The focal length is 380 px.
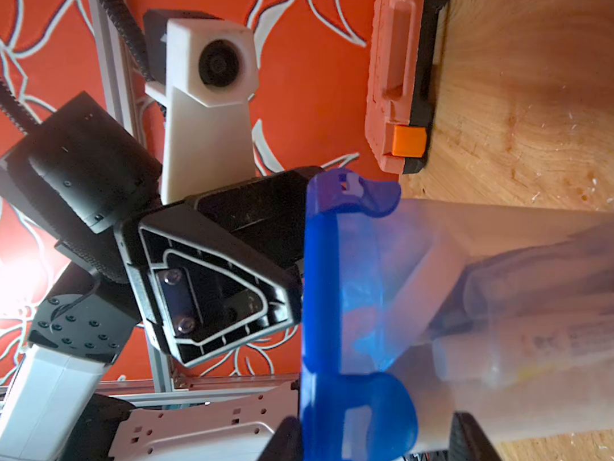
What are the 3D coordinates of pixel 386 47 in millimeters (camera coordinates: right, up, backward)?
(101, 212, -456)

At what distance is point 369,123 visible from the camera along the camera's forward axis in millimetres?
577

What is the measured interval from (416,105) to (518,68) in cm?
17.8

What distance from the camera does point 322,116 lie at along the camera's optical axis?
2.014 feet

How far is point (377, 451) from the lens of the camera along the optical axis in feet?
0.298

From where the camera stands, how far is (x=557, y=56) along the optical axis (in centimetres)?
20.5

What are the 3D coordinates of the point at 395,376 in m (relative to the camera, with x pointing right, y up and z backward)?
(0.023, -0.034, -0.095)

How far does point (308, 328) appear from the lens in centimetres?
9.6

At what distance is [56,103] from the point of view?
0.621m

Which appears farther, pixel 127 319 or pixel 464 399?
pixel 127 319

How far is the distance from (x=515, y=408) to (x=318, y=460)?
0.190 feet

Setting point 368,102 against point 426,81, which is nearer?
point 426,81

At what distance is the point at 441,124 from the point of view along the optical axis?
0.411 meters

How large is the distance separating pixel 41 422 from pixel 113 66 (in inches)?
16.27

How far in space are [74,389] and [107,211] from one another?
0.679 feet

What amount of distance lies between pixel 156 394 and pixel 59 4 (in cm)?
61.1

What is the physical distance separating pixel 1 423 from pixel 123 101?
380 mm

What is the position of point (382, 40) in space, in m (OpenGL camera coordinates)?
(0.102, 0.233, -0.486)

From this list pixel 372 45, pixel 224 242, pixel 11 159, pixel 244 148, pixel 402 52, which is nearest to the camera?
pixel 224 242

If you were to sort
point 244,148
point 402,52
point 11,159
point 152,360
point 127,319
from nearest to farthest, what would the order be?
point 244,148
point 11,159
point 127,319
point 402,52
point 152,360

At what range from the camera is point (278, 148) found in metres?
0.638

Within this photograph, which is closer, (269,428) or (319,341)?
(319,341)

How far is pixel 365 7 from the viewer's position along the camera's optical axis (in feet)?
1.819
